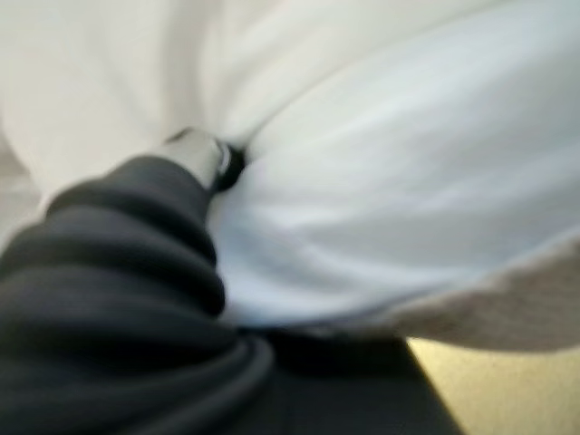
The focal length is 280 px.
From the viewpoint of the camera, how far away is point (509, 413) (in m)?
0.384

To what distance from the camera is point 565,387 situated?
38.0 centimetres

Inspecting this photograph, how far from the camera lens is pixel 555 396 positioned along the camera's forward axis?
0.379 m

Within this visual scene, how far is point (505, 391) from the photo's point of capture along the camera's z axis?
39.4 centimetres

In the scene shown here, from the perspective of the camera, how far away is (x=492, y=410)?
1.279ft
